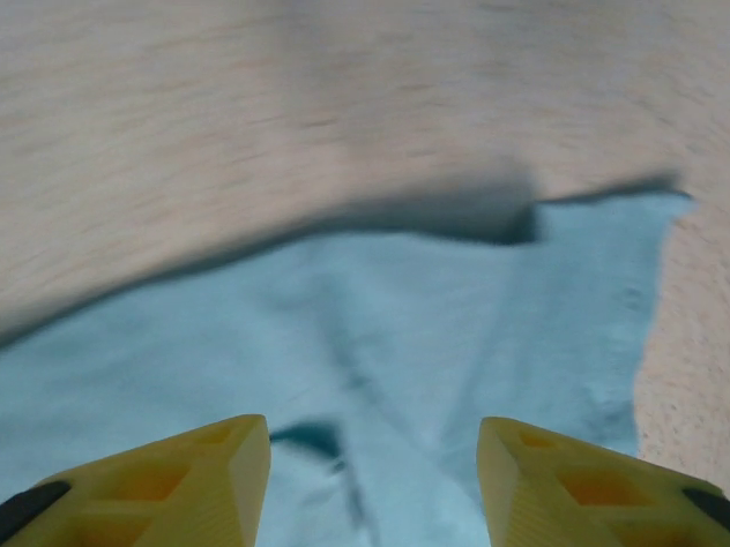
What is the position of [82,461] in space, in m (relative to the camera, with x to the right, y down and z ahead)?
(-0.107, 0.071, 0.169)

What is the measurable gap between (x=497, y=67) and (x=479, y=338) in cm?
11.8

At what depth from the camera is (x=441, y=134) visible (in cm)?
17.1

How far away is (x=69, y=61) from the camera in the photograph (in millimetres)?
127

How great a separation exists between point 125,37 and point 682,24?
21.6cm

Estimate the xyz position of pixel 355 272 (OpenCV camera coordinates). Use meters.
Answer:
(-0.004, 0.000, 0.180)

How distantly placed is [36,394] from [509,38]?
0.214 metres

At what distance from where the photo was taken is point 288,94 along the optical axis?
14.9 cm

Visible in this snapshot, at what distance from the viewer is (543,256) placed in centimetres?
20.8

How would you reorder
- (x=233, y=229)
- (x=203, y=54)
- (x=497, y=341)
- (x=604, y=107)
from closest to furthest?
(x=203, y=54) → (x=233, y=229) → (x=604, y=107) → (x=497, y=341)

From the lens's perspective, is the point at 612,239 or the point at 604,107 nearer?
the point at 604,107

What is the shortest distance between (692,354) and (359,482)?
8.59 inches

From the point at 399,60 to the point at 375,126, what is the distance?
0.077 feet

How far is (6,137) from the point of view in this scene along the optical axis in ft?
0.422

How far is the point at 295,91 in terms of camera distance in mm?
149

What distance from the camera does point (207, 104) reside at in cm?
14.2

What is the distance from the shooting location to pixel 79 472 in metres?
0.067

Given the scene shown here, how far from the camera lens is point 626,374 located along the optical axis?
26.0 cm

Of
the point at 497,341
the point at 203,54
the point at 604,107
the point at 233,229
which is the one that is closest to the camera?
the point at 203,54

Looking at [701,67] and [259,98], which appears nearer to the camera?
[259,98]

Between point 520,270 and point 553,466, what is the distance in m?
0.147

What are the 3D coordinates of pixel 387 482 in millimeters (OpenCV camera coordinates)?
(11, 106, 227)
